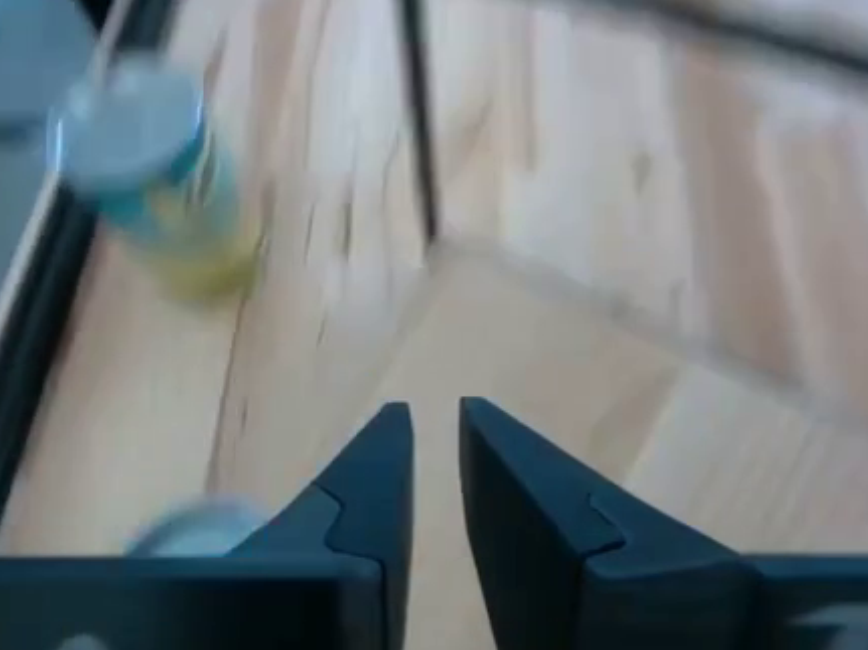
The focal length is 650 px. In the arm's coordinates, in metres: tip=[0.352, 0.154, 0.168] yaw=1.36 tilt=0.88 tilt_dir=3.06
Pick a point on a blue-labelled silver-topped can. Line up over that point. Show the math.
Blue-labelled silver-topped can: pixel (137, 153)
Spot straight below the gripper: (467, 580)
Error right in the picture ≈ -0.118 m
Error up in the picture ≈ 0.149 m
Picture right, in the arm's axes = (cos(yaw), sin(yaw)) = (cos(1.36), sin(1.36)) = (0.209, 0.978)
Picture up, in the arm's axes = (-sin(yaw), cos(yaw)) = (-0.978, 0.209)
Move = error right × picture right + error up × picture up = -0.118 × (0.209, 0.978) + 0.149 × (-0.978, 0.209) = (-0.170, -0.084) m
Target = tip + move = (0.352, 0.154) + (-0.170, -0.084) = (0.182, 0.070) m
Length of the move = √((-0.170)² + (-0.084)²) = 0.190 m
Lined up before moving (within 0.02 m)? 0.190 ≥ 0.02, so no
